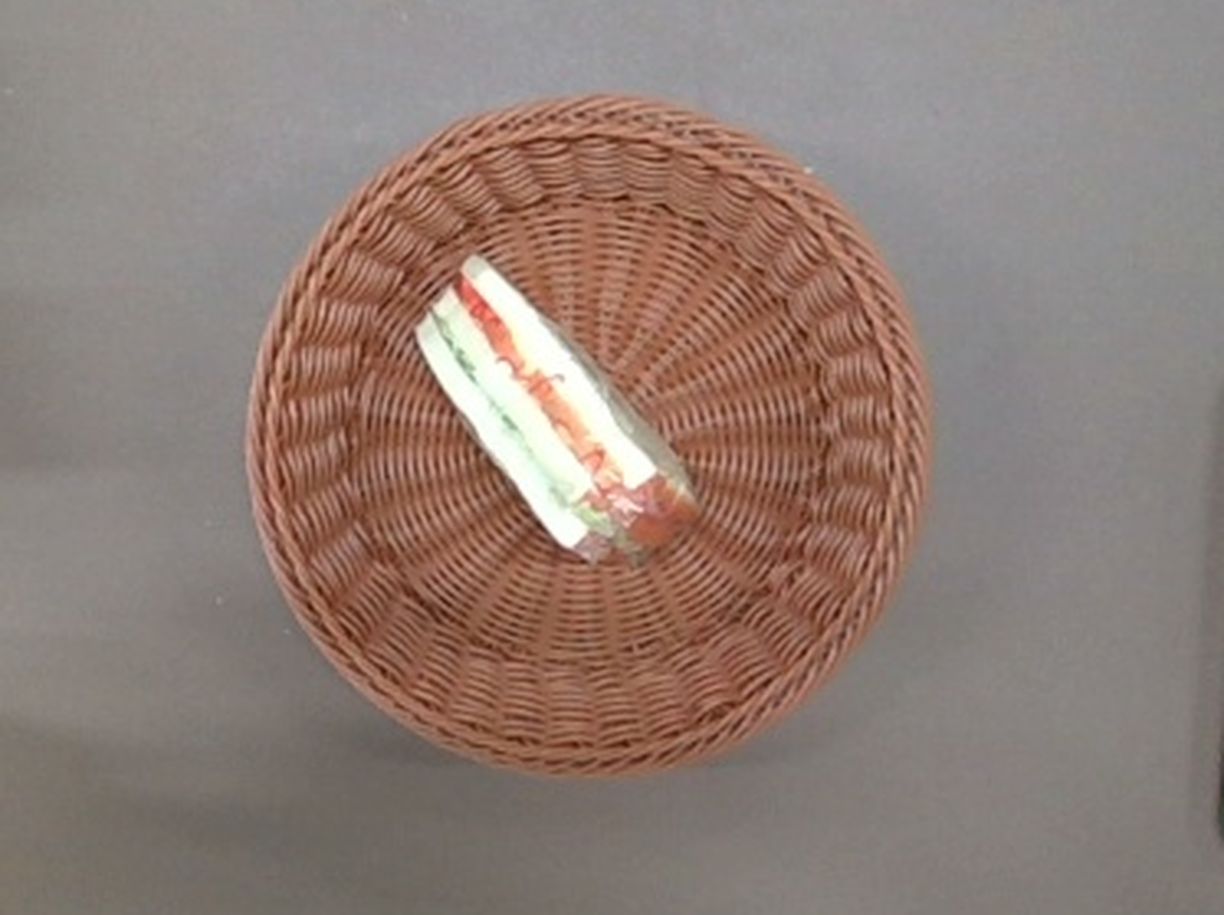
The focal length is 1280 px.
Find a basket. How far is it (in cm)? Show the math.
Location: (359, 532)
Opposite edges: (347, 678), (832, 194)
Size in pixels = sqrt((832 - 347)^2 + (678 - 194)^2) = 685 px
Real size ≈ 29.3 cm
Depth = focal length * real size / size in pixels = 1280 * 29.3 / 685 = 54.8 cm
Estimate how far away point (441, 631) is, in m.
0.602
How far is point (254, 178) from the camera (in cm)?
58.3
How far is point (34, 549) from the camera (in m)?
0.620
